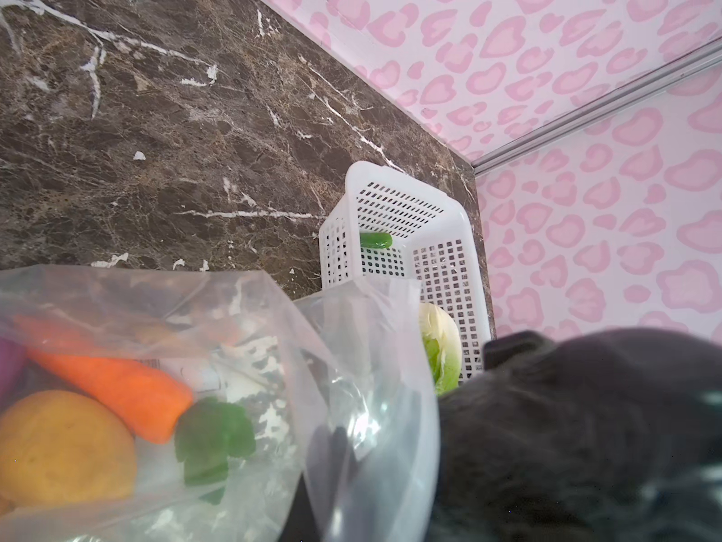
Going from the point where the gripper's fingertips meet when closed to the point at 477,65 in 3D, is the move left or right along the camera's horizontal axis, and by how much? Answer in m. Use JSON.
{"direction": "right", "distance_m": 0.229}

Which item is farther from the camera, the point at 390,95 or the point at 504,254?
the point at 504,254

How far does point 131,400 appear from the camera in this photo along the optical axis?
184 millimetres

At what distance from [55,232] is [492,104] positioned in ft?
2.562

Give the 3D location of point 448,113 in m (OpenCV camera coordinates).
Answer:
(0.193, -0.334, 0.713)

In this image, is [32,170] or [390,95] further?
[390,95]

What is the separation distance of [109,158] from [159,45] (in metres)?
0.142

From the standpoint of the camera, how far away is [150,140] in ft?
0.905

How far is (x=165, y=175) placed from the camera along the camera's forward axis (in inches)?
11.03

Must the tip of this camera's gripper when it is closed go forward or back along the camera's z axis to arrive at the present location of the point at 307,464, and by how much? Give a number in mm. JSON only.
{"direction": "back", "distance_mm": 18}

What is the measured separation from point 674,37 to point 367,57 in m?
0.535

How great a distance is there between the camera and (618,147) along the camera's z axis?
27.69 inches

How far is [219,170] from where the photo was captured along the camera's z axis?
0.323 meters

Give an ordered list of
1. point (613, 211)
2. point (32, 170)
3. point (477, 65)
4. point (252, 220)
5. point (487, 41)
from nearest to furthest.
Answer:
point (32, 170), point (252, 220), point (487, 41), point (477, 65), point (613, 211)

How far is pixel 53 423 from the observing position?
15.8cm

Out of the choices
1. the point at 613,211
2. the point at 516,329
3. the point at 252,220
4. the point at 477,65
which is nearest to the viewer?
the point at 252,220

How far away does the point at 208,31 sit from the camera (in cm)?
34.7

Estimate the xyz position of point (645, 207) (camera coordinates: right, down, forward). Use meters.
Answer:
(0.553, -0.117, 0.663)

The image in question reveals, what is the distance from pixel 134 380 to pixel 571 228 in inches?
33.43

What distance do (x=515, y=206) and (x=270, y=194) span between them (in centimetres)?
69.0

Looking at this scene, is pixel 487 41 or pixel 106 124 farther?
pixel 487 41

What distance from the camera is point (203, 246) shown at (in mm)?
294

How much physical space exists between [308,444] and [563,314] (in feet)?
2.619

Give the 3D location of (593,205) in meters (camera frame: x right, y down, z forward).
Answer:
(0.499, -0.133, 0.720)

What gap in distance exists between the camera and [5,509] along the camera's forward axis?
0.136 meters

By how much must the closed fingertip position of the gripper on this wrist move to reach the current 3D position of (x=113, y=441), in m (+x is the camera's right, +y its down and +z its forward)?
(-0.139, 0.046, 0.075)

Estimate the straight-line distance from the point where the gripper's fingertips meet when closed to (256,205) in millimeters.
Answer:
305
